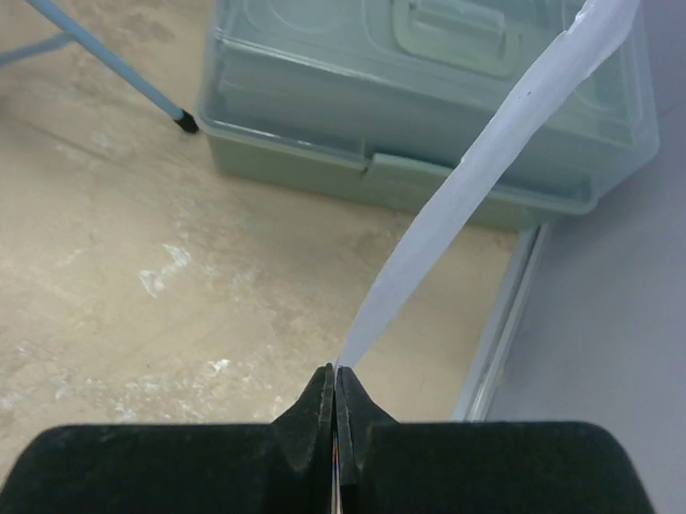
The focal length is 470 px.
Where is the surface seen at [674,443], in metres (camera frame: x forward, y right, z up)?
(0.317, 0.229, -0.129)

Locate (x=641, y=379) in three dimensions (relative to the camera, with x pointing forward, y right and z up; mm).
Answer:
(374, 243, -100)

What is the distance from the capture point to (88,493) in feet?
0.099

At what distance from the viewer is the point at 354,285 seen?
53.4cm

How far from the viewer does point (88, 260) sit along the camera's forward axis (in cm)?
47.7

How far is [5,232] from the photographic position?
1.531ft

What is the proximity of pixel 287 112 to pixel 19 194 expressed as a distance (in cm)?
30.3

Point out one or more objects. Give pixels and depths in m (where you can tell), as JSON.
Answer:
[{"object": "lidded box", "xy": [308, 118], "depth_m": 0.415}, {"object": "white sheet-music page", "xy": [473, 183]}]

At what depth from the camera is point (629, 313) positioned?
426mm

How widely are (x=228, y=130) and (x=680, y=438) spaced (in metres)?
0.430

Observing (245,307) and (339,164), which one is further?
(245,307)

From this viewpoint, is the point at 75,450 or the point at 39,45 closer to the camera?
the point at 75,450

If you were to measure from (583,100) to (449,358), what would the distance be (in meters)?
0.298

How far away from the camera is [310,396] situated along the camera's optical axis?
109 millimetres

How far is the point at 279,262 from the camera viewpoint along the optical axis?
1.712 feet

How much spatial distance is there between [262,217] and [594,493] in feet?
1.699

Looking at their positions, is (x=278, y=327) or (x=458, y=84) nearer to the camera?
(x=458, y=84)

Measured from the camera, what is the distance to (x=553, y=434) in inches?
1.33
